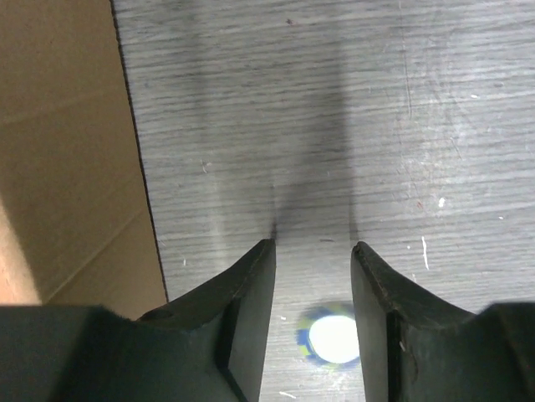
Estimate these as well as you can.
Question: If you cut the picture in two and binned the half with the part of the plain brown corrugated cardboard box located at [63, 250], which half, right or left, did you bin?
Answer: left

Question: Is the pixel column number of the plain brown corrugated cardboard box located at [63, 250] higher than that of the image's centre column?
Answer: no

